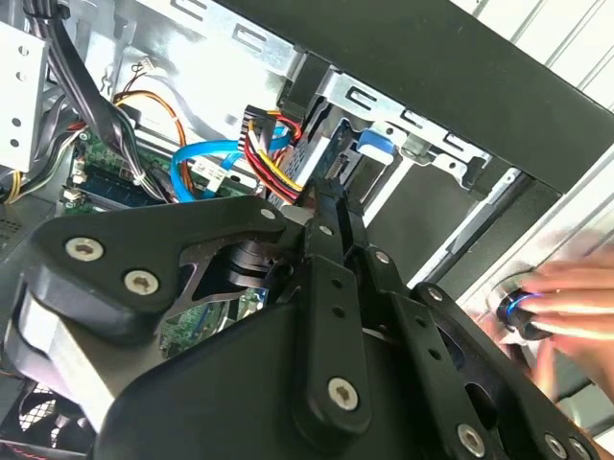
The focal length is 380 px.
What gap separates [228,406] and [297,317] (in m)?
0.027

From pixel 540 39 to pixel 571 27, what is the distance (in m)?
0.023

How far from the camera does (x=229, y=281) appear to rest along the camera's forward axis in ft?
0.354

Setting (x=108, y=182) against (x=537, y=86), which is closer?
(x=537, y=86)

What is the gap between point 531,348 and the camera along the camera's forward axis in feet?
1.482

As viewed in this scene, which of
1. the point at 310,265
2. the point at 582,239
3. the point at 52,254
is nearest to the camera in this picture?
the point at 52,254

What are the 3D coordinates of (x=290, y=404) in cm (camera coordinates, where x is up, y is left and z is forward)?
(-3.0, 0.3, 6.4)

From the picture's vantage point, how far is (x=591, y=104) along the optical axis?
5.80 inches

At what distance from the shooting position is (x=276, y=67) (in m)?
0.140

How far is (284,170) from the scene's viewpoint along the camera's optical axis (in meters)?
0.239

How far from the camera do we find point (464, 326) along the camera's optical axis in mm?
107

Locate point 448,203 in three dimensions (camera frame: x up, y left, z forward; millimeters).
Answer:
(14, -82, 216)

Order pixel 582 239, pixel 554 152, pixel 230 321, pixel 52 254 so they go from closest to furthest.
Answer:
pixel 52 254
pixel 554 152
pixel 230 321
pixel 582 239

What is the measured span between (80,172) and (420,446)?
0.333m

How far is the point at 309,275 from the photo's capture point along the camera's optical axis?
0.090 m

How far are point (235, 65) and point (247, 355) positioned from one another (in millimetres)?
275

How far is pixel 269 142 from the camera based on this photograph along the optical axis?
0.170 metres

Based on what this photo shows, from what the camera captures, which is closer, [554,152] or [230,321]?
[554,152]

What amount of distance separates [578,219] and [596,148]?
0.291 meters

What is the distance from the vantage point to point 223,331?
7.4 cm

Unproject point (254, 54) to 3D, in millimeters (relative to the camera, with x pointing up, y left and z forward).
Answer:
(63, 18, 136)

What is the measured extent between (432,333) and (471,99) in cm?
9.8

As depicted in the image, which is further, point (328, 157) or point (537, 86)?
point (328, 157)
